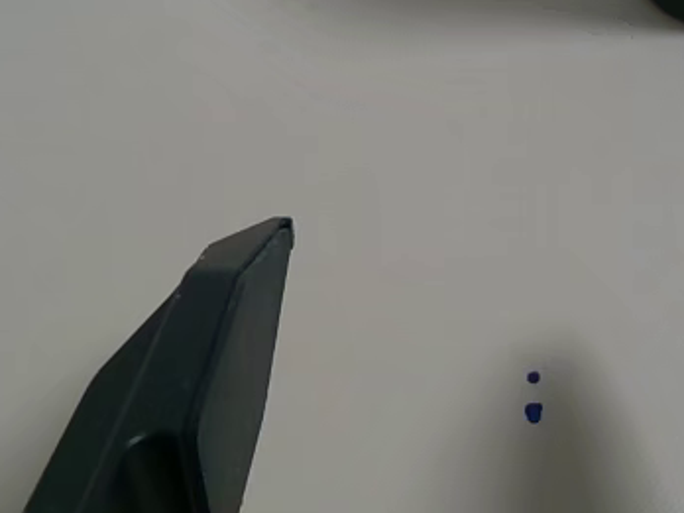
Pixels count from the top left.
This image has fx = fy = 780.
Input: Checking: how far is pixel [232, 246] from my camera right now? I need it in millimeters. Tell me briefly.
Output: Around 116 millimetres.
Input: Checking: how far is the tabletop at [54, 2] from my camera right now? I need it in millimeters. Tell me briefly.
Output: Around 298 millimetres.
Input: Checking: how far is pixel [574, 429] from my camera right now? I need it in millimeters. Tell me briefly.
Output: Around 146 millimetres.
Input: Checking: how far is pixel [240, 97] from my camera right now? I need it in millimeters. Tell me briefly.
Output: Around 236 millimetres.
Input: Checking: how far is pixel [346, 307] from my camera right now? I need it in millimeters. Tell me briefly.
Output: Around 177 millimetres.
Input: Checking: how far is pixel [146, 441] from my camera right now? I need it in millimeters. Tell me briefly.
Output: Around 82 millimetres.
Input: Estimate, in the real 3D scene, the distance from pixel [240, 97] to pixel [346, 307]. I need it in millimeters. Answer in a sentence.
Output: My estimate is 90 millimetres.
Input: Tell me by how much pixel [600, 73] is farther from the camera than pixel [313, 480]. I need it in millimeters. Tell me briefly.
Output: 55 millimetres more distance.
